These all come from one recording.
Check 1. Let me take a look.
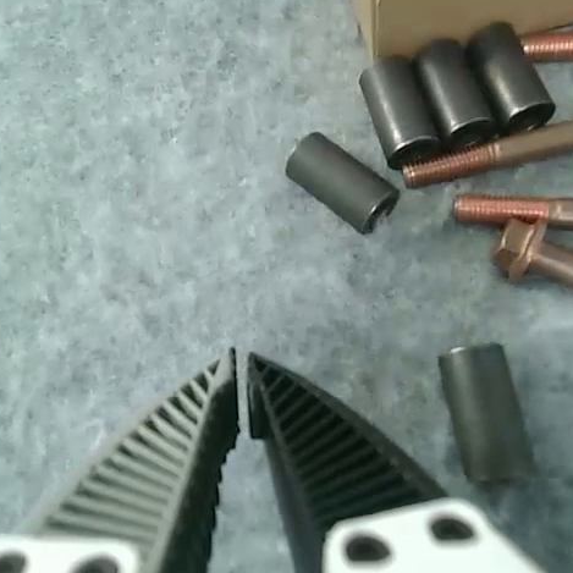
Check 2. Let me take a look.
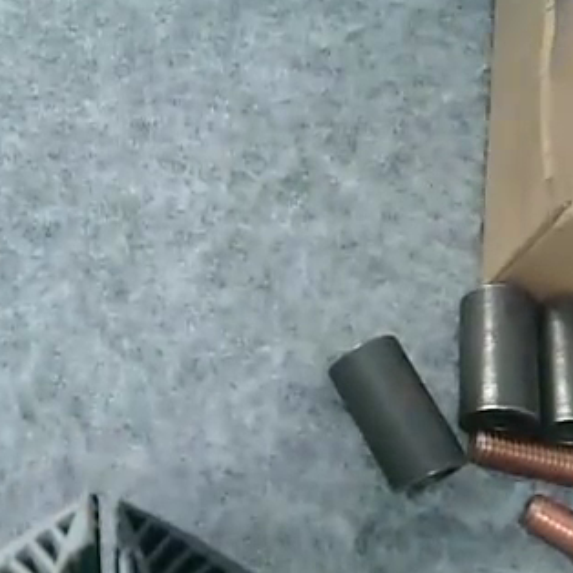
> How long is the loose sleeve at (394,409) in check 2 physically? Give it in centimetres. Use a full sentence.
The physical length of the loose sleeve at (394,409) in check 2 comes to roughly 3.2 centimetres.
